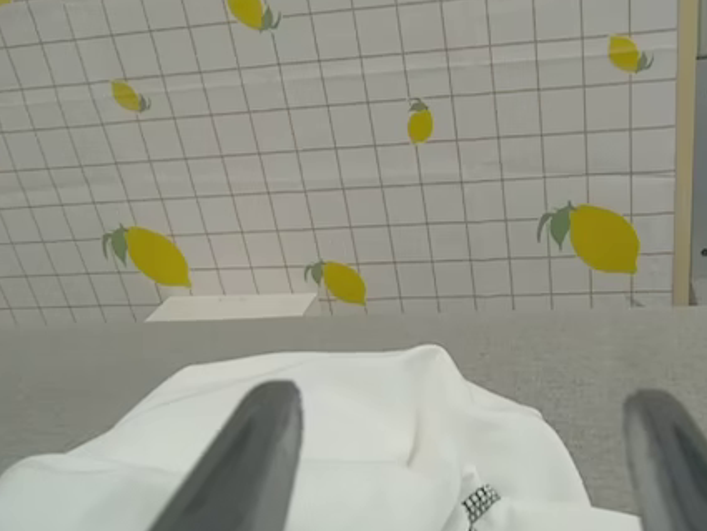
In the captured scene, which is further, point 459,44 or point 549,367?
point 459,44

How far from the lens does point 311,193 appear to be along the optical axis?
1.041m

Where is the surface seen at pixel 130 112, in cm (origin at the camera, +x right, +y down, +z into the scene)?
(-26.9, -18.5, 105.9)

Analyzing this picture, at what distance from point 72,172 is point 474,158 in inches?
20.70

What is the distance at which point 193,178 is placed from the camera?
3.523 feet

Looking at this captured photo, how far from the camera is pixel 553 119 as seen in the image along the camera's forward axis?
0.919m

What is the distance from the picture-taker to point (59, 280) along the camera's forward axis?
120.0 cm

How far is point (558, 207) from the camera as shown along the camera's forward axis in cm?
95.7

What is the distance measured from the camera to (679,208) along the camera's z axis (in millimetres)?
919

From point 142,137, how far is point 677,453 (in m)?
1.034

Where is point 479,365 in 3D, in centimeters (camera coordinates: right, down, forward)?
(6.8, 5.3, 43.1)

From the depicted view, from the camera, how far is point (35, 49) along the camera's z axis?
105.4 cm

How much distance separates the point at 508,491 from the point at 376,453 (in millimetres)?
49

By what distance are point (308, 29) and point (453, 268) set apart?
0.328 meters

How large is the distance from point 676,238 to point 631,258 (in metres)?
0.056

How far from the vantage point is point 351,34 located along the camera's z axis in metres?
0.945

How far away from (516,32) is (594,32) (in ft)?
0.271

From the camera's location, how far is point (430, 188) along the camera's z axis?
3.260ft

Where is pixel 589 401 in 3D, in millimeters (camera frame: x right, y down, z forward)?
(113, 65, 379)
